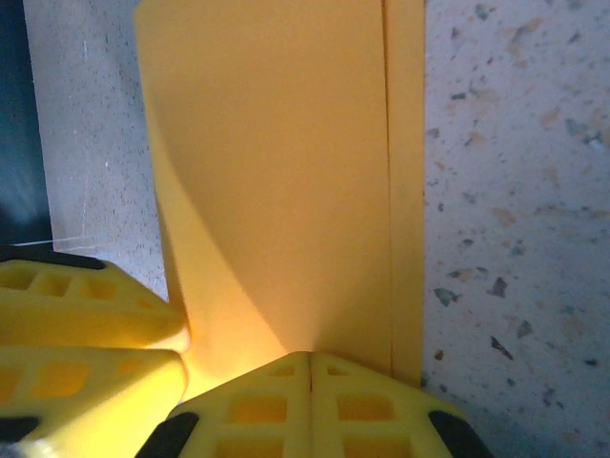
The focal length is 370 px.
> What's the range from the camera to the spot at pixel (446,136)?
~63 mm
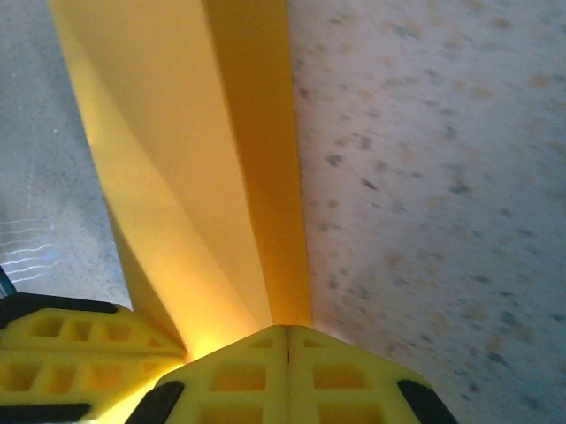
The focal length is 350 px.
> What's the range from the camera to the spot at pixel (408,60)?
~75 mm
